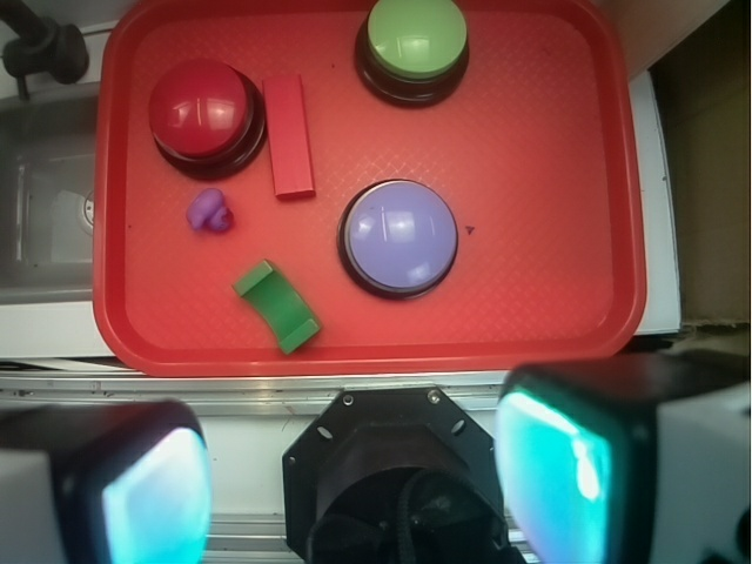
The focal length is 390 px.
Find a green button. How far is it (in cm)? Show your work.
Location: (411, 45)
Endpoints: (367, 40), (467, 40)
Apparent size = 467 - 367 = 100 px
Physical size ~ 7.2 cm
Distance = focal length * physical size / apparent size = 390 * 7.2 / 100 = 28.1 cm
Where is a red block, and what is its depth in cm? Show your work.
Location: (290, 138)
Endpoints: (281, 75), (295, 198)
Apparent size = sqrt((295 - 281)**2 + (198 - 75)**2) = 124 px
Physical size ~ 9.3 cm
Distance = focal length * physical size / apparent size = 390 * 9.3 / 124 = 29.3 cm
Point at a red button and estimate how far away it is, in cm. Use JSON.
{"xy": [202, 112], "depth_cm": 26.0}
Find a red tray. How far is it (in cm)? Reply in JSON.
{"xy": [552, 235], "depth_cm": 29.7}
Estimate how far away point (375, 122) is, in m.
0.296
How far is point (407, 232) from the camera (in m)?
0.272
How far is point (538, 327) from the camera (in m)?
0.295
